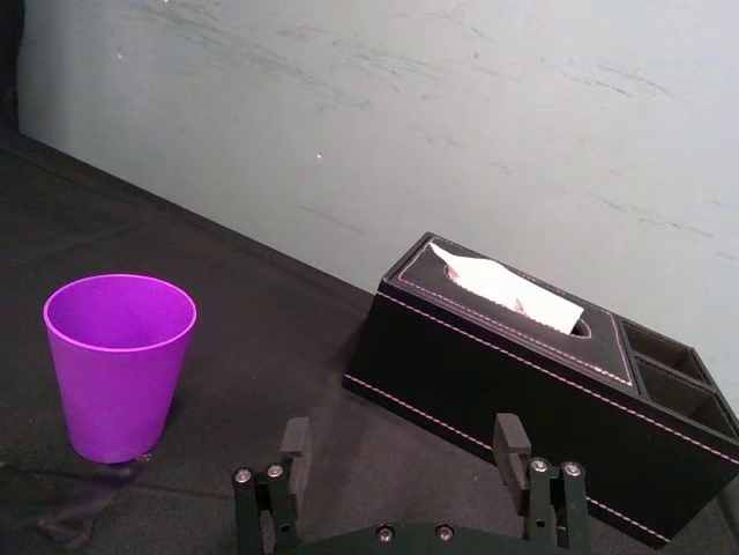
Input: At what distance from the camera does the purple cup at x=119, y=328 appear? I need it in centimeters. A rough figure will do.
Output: 25 centimeters.
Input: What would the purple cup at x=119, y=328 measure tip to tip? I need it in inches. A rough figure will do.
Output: 4 inches.
